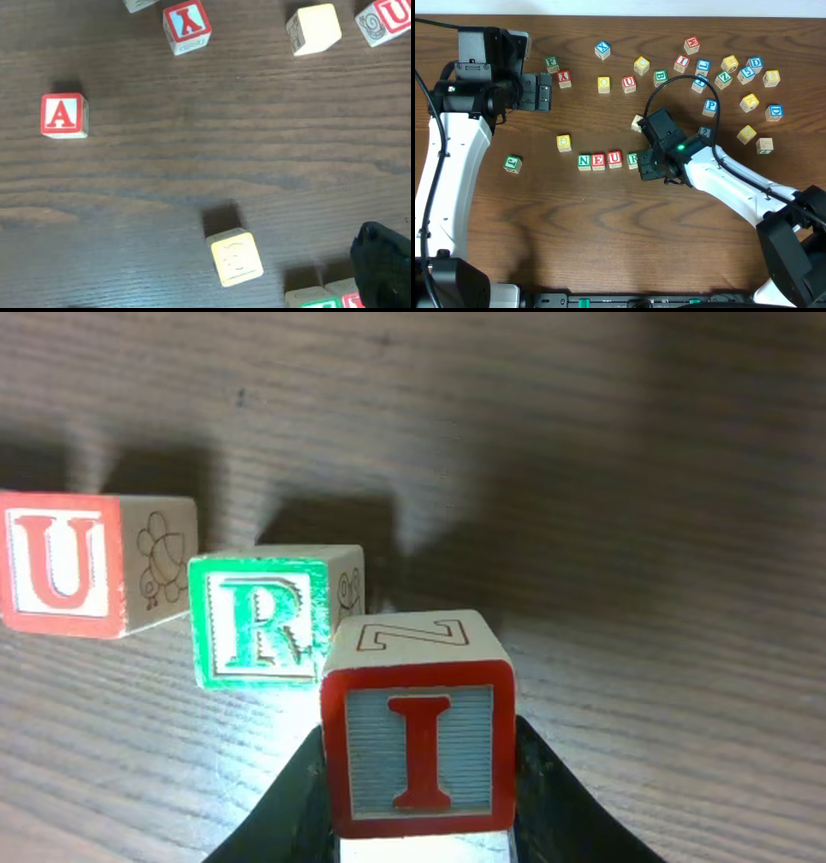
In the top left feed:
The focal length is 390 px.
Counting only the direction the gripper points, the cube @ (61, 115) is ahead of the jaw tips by 18.4 cm.
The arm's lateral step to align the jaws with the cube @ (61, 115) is 7.4 cm to the left.
